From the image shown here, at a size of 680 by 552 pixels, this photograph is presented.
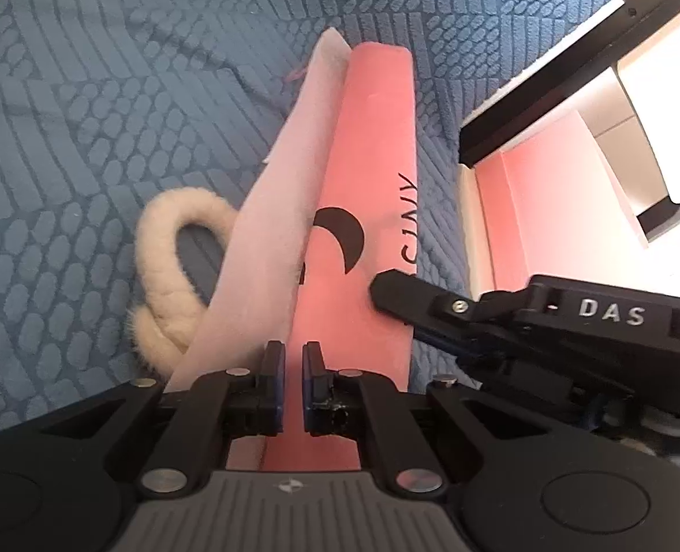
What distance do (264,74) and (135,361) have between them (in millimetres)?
190

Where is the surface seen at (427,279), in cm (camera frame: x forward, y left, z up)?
(27.9, -5.7, -0.3)

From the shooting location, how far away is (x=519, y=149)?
38.1cm

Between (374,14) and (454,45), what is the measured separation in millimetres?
74

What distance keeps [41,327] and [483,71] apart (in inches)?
14.63

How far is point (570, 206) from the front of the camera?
319mm

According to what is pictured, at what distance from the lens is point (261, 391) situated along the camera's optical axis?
10.2cm

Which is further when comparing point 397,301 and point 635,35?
point 635,35

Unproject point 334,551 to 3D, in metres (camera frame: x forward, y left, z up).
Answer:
(0.046, 0.000, -0.035)

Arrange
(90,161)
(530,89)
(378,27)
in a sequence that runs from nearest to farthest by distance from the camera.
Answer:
(90,161), (378,27), (530,89)

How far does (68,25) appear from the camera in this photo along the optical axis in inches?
6.16

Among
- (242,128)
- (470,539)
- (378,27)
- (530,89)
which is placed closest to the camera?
(470,539)

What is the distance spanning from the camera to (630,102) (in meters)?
0.354

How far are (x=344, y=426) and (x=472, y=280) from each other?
0.259 m

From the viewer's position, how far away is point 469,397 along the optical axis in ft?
0.300

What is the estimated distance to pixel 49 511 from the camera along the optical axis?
0.043 metres

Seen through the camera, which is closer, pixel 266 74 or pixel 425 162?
pixel 266 74

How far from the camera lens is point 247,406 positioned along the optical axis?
94 mm

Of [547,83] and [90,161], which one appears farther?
[547,83]

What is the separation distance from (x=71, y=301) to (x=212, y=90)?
0.139 m

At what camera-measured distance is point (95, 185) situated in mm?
147

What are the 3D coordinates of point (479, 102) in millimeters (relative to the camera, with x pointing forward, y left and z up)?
(362, -134, 158)

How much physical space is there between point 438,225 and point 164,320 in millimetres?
232
